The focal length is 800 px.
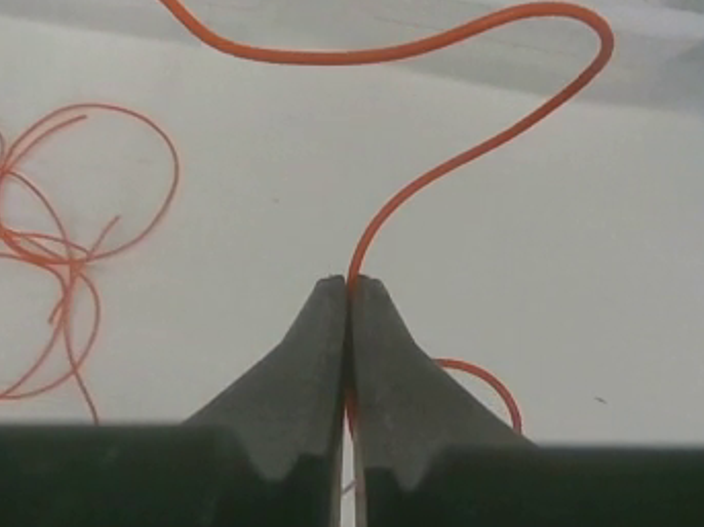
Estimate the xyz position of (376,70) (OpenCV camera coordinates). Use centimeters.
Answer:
(1.6, -12.2, 49.7)

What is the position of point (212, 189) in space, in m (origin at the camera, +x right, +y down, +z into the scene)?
(-0.083, -0.044, 0.476)

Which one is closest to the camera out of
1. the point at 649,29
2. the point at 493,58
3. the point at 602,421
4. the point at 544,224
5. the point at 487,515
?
the point at 487,515

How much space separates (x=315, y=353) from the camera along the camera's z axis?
0.10m

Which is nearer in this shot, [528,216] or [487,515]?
[487,515]

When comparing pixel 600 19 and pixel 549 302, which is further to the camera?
pixel 549 302

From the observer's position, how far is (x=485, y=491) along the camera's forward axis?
0.03m

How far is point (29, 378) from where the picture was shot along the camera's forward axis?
0.45 metres

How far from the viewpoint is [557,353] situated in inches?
17.65

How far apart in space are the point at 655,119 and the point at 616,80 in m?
0.03

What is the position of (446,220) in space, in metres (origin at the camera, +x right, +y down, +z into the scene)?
(0.055, -0.026, 0.470)

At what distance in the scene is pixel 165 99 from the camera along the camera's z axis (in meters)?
0.49

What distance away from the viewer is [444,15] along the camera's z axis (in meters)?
0.47

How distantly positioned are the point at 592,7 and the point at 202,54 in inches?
9.55

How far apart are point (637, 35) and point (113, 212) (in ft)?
1.03

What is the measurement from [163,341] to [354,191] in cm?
13.9

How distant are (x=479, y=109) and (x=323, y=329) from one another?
1.312 feet

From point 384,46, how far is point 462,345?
19.5 centimetres

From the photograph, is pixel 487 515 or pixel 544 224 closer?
pixel 487 515

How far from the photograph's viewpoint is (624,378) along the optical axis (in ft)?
1.46

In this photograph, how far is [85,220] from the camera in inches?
18.54

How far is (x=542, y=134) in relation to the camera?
0.48 m

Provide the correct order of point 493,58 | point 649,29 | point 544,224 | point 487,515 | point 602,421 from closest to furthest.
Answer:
point 487,515, point 649,29, point 602,421, point 544,224, point 493,58
